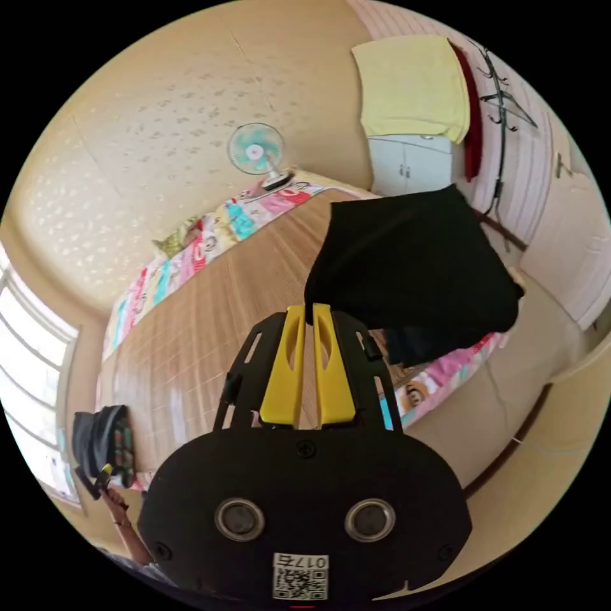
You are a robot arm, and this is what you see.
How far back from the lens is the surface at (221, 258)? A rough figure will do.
approximately 84 cm
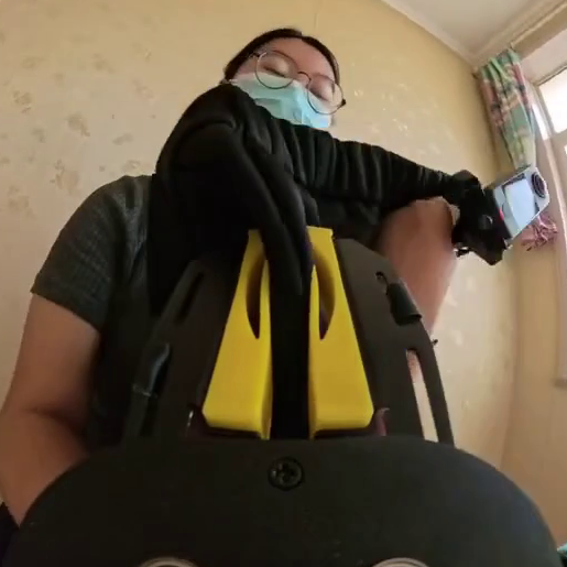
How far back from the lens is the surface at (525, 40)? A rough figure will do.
approximately 134 cm
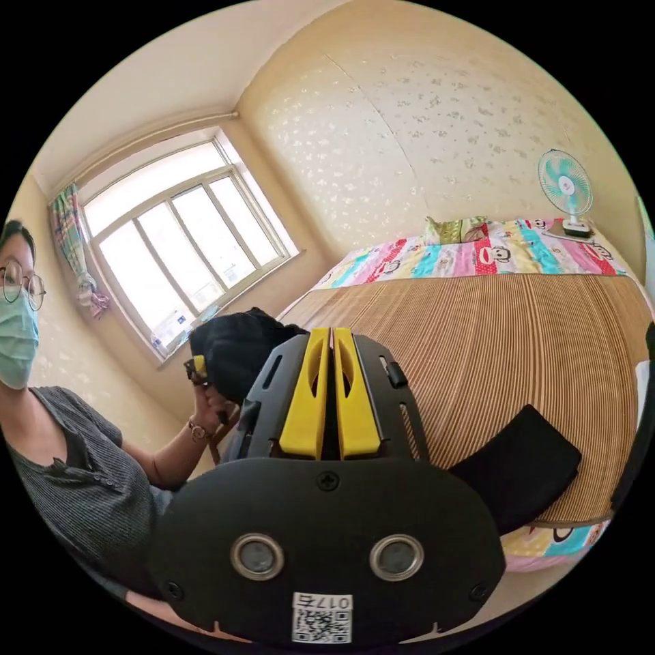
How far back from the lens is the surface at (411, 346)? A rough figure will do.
approximately 57 cm
